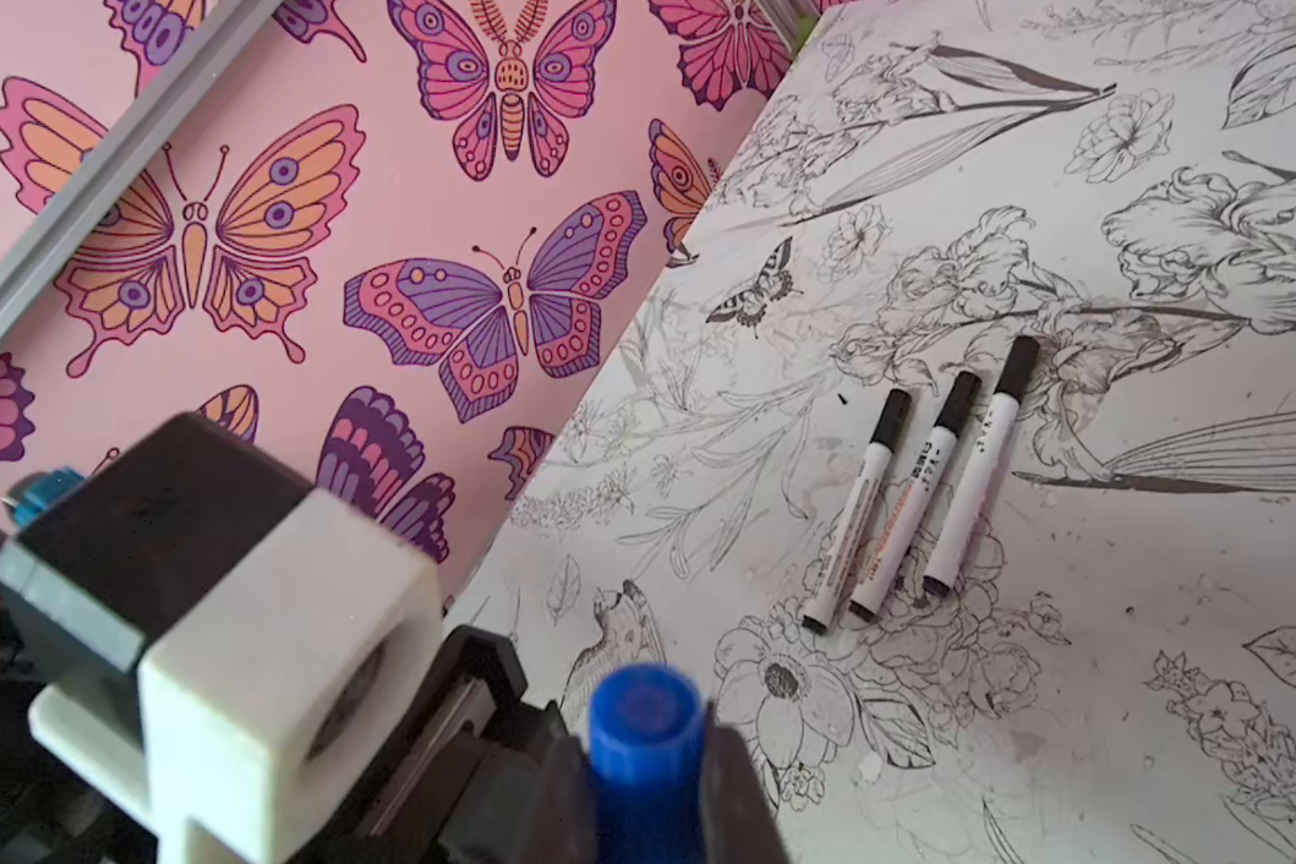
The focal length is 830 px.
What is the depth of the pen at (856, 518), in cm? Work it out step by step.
Real span ≈ 13.6 cm
Endpoints: (813, 632), (905, 392)
Span in pixels = √((905 − 813)² + (632 − 392)²) = 257 px
Depth = focal length × real span ÷ span in pixels = 830 × 13.6 ÷ 257 = 43.9 cm
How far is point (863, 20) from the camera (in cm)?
75.3
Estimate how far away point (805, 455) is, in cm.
51.3
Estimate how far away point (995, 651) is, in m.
0.37
